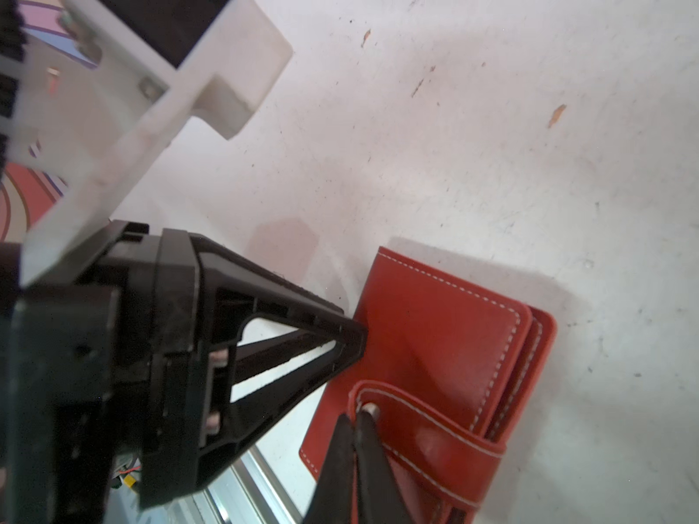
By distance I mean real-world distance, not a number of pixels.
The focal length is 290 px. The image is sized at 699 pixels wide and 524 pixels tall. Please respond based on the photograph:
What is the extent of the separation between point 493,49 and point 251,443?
187 millimetres

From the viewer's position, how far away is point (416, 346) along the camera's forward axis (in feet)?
0.381

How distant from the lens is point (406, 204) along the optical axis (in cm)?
14.9

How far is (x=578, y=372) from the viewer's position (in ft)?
0.343

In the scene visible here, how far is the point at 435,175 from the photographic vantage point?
14.3cm

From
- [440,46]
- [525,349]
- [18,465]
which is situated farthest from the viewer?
[440,46]

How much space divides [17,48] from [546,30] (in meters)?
0.180

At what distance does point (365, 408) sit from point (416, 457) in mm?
21

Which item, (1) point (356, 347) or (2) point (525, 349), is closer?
(2) point (525, 349)

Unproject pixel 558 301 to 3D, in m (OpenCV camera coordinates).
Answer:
(0.078, 0.014, 0.110)

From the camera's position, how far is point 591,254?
107 mm

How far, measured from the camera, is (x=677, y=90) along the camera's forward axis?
102 millimetres

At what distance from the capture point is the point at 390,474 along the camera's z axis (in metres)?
0.068

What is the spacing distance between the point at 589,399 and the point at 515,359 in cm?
3.5

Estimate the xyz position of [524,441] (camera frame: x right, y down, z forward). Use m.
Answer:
(0.065, 0.063, 0.109)

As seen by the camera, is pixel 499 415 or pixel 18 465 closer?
pixel 18 465

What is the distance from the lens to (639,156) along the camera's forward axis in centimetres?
10.5
